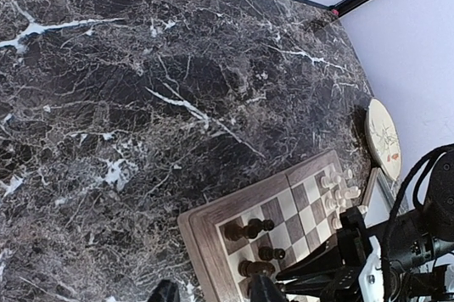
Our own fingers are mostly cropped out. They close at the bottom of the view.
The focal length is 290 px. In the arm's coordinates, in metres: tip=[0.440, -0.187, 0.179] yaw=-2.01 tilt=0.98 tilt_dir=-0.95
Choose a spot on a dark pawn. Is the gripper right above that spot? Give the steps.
Dark pawn: pixel (266, 253)
Where the gripper would land: (99, 262)
Gap right in the picture ≈ 0.159 m
Gap up in the picture ≈ 0.009 m
Picture right, in the arm's axes = (cos(yaw), sin(yaw)) = (cos(-2.01), sin(-2.01)) = (-0.425, -0.905)
Picture up, in the arm's axes = (-sin(yaw), cos(yaw)) = (0.905, -0.425)
Move = gap right · picture right + gap up · picture up = 0.159 · (-0.425, -0.905) + 0.009 · (0.905, -0.425) = (-0.059, -0.148) m
New position = tip + move = (0.440, -0.187) + (-0.059, -0.148) = (0.381, -0.335) m
Length of the move = √((-0.059)² + (-0.148)²) = 0.159 m
Lined up (within 0.02 m)? 0.159 ≥ 0.02, so no
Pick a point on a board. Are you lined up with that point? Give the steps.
Board: pixel (290, 198)
Where the gripper would land: (99, 262)
Gap right in the picture ≈ 0.212 m
Gap up in the picture ≈ 0.072 m
Picture right, in the arm's axes = (cos(yaw), sin(yaw)) = (cos(-2.01), sin(-2.01)) = (-0.425, -0.905)
Picture up, in the arm's axes = (-sin(yaw), cos(yaw)) = (0.905, -0.425)
Move = gap right · picture right + gap up · picture up = 0.212 · (-0.425, -0.905) + 0.072 · (0.905, -0.425) = (-0.025, -0.222) m
New position = tip + move = (0.440, -0.187) + (-0.025, -0.222) = (0.415, -0.409) m
Length of the move = √((-0.025)² + (-0.222)²) = 0.223 m
Lined up (within 0.02 m)? 0.223 ≥ 0.02, so no
